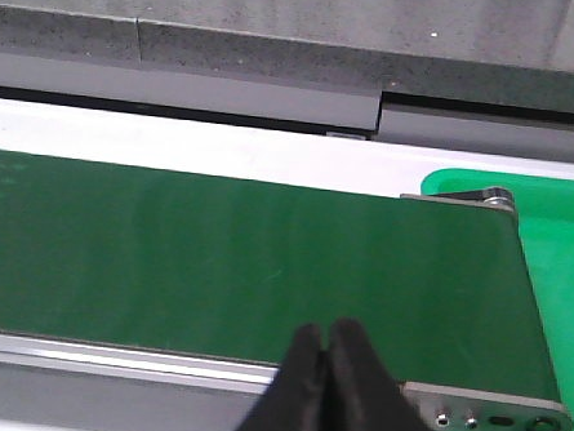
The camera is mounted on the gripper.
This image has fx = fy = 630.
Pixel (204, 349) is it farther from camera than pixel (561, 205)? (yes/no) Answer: No
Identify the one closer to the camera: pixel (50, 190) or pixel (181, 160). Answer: pixel (50, 190)
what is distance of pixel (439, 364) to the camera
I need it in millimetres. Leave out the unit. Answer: 311
